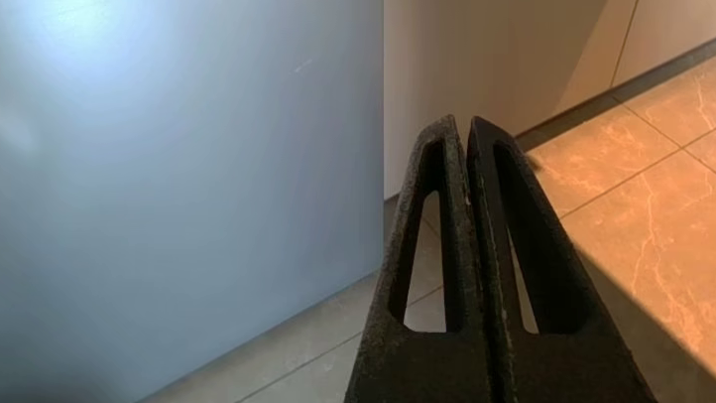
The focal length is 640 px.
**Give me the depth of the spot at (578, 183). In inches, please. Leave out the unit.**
48.8

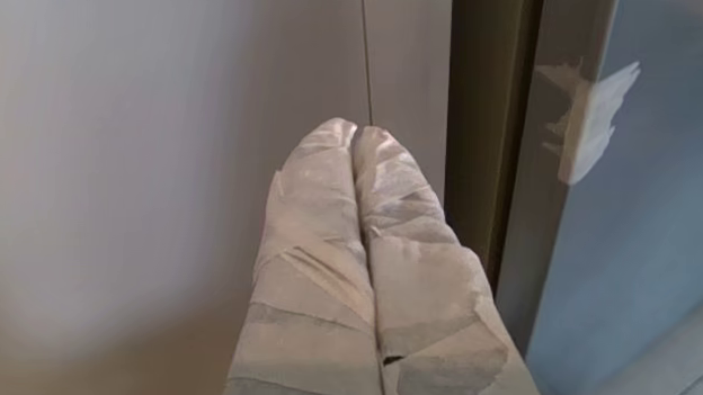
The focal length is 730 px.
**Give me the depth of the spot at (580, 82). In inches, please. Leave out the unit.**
18.2

